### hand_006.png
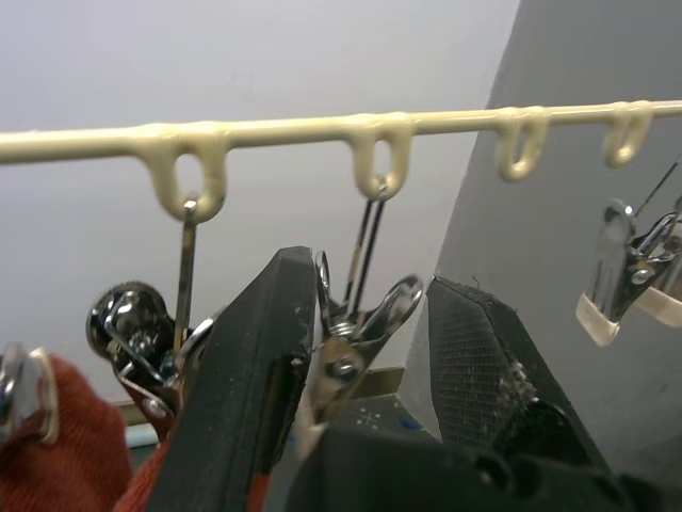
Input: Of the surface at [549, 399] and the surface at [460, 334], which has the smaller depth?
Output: the surface at [549, 399]
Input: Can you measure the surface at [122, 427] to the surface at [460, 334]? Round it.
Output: 12 centimeters
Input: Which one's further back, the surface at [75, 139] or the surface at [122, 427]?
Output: the surface at [122, 427]
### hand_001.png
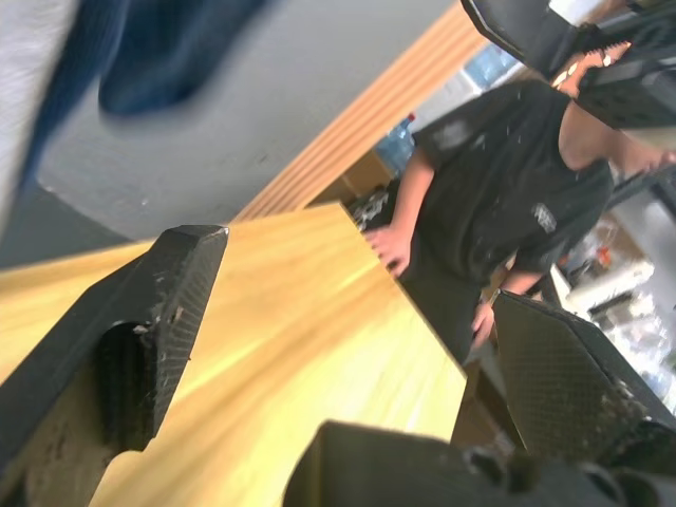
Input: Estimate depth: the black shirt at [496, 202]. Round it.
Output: 93 centimeters
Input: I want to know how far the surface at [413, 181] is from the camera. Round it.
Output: 96 centimeters
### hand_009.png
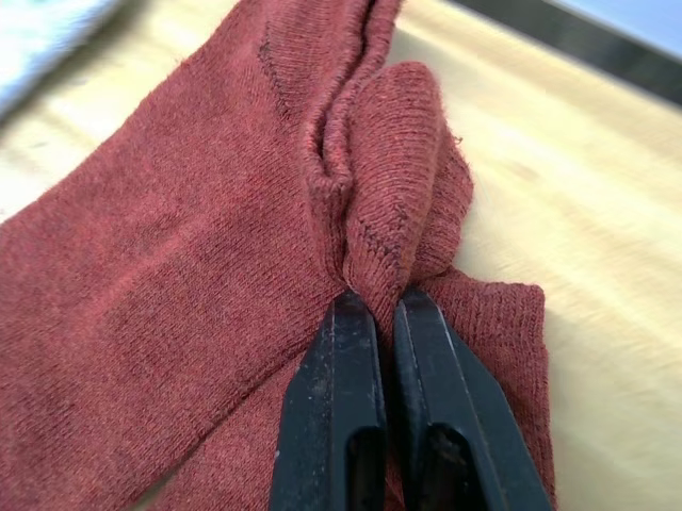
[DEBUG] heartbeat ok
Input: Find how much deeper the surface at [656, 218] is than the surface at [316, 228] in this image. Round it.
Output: 2 centimeters
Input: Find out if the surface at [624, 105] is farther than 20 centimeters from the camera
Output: no
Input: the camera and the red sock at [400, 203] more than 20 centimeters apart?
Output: no
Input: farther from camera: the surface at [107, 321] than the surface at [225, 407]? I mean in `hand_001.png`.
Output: no
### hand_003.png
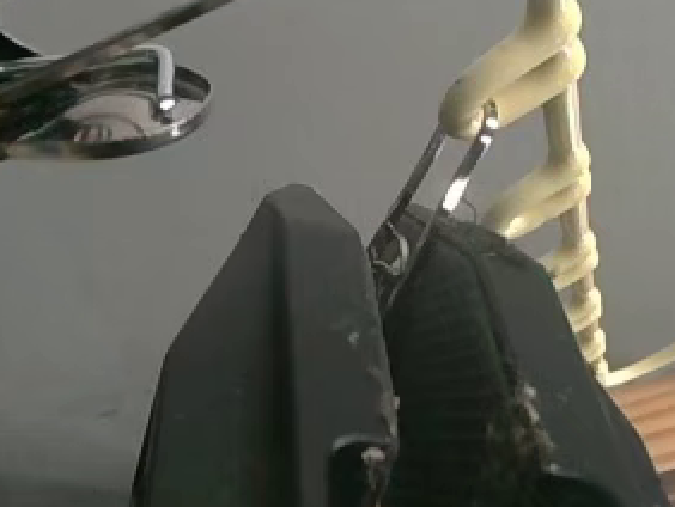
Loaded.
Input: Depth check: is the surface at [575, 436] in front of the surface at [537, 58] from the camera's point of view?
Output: yes
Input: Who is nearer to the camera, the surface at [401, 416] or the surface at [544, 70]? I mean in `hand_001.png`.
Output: the surface at [544, 70]
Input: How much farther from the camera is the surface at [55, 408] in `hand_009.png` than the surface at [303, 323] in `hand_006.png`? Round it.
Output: 3 centimeters
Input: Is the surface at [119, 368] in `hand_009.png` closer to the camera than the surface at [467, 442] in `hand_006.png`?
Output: no
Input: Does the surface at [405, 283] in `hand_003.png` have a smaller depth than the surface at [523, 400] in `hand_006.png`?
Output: no
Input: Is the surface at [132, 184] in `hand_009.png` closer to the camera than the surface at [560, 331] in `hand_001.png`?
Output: no
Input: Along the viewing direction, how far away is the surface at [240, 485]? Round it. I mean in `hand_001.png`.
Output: 23 centimeters
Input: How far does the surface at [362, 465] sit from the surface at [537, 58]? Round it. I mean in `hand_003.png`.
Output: 8 centimeters
